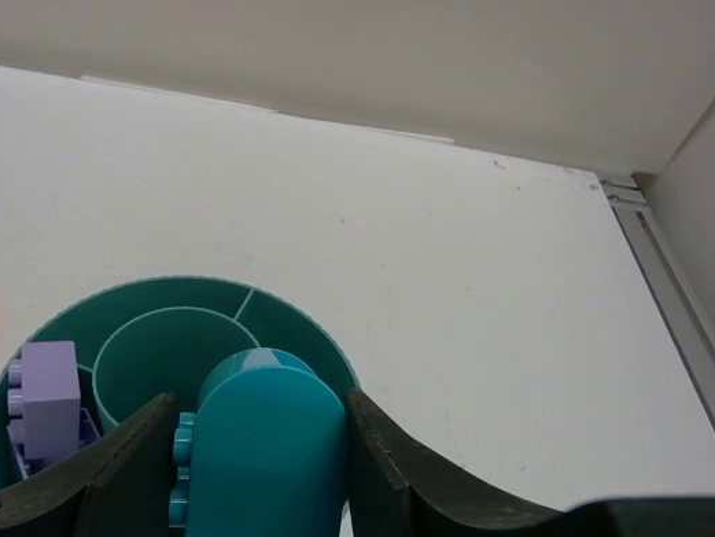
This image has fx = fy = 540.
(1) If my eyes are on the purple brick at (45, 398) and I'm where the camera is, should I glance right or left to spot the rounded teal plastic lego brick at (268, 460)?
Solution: right
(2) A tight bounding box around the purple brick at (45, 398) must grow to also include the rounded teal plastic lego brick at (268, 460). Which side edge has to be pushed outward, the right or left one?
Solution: right
